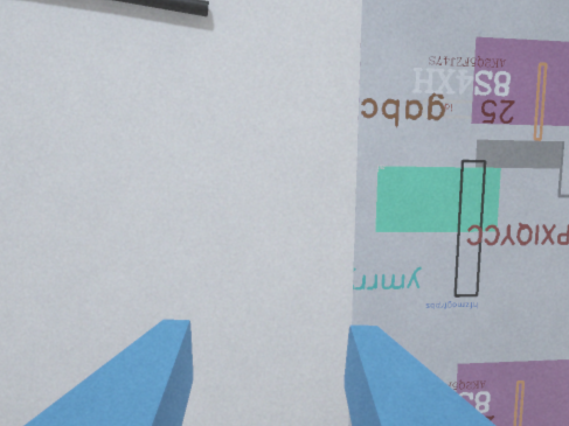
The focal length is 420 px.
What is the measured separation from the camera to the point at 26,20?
0.157 m

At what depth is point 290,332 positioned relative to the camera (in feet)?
0.610

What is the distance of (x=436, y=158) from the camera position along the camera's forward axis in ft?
0.621

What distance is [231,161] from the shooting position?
17.5cm

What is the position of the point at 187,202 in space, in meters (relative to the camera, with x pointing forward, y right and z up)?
(0.173, -0.041, 0.004)

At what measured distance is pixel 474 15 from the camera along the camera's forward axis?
0.186 m

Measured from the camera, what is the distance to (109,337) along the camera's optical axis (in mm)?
173

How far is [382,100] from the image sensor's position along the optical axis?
0.600 feet

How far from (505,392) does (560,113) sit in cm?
13.4

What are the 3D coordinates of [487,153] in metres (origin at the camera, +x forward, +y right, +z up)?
(0.193, 0.092, 0.027)

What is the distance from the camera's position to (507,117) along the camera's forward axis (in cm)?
19.3

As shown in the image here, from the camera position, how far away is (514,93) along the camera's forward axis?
0.631 feet

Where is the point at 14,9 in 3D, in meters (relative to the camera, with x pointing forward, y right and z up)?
(0.156, -0.105, 0.079)
